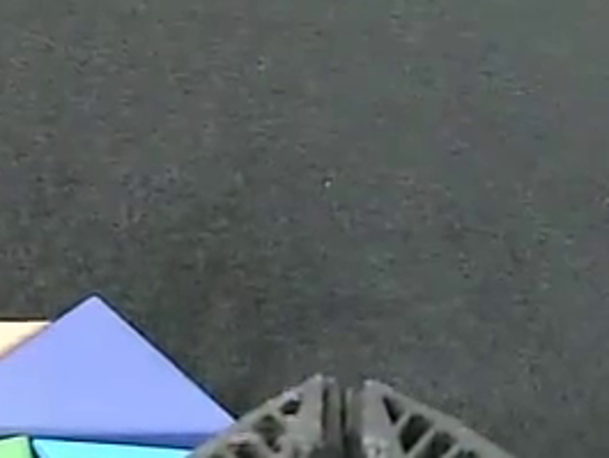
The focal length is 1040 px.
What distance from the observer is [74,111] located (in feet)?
0.894

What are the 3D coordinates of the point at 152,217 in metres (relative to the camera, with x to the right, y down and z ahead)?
(-0.035, -0.003, 0.252)

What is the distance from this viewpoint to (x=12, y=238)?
0.816 ft

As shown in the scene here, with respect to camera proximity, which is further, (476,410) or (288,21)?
(288,21)

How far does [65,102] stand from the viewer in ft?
0.901

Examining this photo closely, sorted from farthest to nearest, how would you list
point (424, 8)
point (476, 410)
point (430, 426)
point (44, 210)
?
point (424, 8)
point (44, 210)
point (476, 410)
point (430, 426)

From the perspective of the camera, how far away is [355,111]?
0.271 meters

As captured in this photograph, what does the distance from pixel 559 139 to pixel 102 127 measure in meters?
0.116

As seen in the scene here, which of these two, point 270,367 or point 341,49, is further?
point 341,49

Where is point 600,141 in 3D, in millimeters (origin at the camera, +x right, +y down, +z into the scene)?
(76, -23, 263)

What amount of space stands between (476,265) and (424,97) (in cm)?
5.5

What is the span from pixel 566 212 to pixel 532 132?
27 millimetres

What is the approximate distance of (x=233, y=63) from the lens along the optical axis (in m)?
0.283

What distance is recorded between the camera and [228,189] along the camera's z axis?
0.256 meters

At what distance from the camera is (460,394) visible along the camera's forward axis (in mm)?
220

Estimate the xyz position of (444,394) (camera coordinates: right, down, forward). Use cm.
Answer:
(3.0, 3.5, 22.0)

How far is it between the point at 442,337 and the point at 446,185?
0.044m

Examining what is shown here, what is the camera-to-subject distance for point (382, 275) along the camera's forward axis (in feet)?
0.786

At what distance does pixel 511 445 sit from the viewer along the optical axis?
0.697 ft

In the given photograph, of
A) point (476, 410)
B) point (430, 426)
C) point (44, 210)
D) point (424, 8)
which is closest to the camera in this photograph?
point (430, 426)

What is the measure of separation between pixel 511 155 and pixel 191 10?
9.9 cm

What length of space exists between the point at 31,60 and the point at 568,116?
0.465 feet
